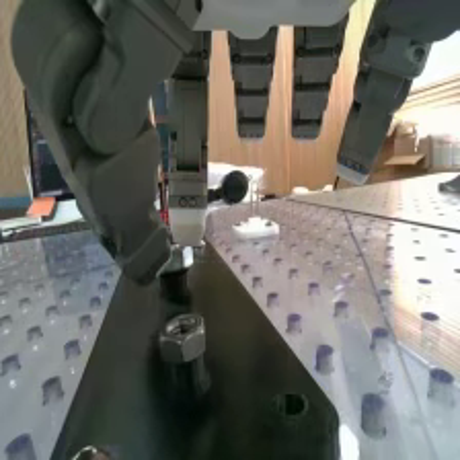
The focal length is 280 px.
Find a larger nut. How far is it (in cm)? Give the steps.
Position in the image: (183, 339)
Endpoints: (182, 315), (182, 362)
Size in pixels = 362 − 315 = 47 px
True size ≈ 1.3 cm
Distance = focal length × true size / size in pixels = 280 × 1.3 / 47 = 7.7 cm
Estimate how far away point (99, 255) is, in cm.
28.5
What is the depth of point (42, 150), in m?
1.022
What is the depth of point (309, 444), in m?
0.065
